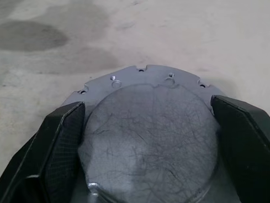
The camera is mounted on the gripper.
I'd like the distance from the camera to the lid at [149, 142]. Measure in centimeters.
About 9 cm
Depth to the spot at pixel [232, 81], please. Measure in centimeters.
About 15 cm
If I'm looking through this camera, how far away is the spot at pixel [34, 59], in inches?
About 7 in
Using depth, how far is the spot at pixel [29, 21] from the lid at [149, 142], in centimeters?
About 18 cm
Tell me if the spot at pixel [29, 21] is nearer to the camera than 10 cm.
No
